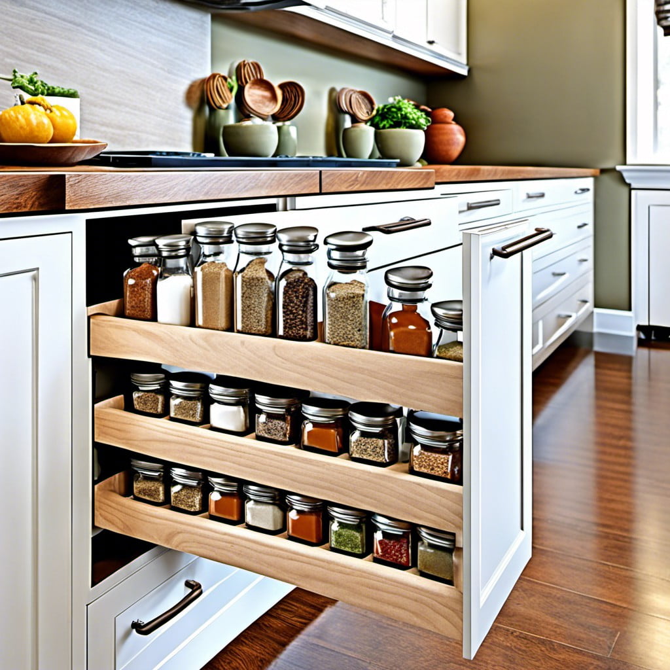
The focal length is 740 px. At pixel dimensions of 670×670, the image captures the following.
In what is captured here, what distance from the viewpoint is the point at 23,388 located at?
3.03ft

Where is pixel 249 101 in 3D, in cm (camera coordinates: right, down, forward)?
(-30, -82, 258)

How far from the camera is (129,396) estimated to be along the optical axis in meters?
1.09

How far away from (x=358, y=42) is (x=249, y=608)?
245 cm

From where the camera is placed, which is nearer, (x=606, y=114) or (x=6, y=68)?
(x=6, y=68)

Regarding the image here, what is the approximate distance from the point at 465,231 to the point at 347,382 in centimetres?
22

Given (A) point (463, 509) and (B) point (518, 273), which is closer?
(A) point (463, 509)

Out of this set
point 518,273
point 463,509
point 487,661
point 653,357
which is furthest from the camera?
point 653,357

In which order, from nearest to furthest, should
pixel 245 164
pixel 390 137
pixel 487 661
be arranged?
pixel 487 661 < pixel 245 164 < pixel 390 137

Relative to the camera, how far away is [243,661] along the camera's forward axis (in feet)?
4.19

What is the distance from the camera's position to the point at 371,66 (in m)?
3.58

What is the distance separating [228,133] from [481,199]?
0.86m

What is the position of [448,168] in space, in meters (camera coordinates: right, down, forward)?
(0.35, -0.51, 2.29)

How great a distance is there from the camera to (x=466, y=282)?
2.63ft

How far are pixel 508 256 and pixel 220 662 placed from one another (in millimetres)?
875

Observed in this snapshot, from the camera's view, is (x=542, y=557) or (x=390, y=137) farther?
(x=390, y=137)

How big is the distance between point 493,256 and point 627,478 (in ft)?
4.59

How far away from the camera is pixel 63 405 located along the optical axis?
0.99m

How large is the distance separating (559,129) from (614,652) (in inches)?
127

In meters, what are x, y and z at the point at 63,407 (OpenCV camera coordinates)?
(-0.36, 0.10, 0.99)

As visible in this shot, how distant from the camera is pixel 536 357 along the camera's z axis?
2.88 metres

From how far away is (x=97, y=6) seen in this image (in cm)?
194

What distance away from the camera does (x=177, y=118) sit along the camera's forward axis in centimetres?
226
